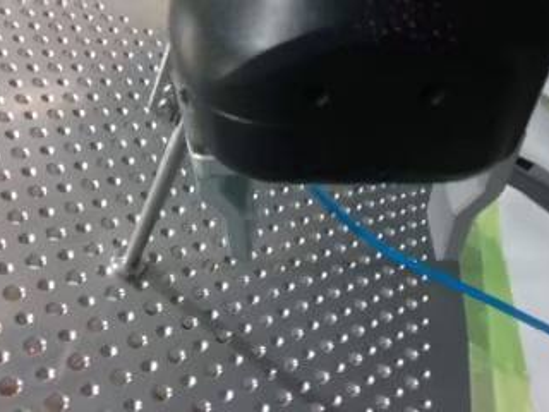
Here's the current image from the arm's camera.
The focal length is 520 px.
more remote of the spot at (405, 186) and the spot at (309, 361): The spot at (405, 186)
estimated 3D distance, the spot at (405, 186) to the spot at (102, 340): 28.4 cm
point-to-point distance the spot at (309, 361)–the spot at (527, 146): 44.7 cm
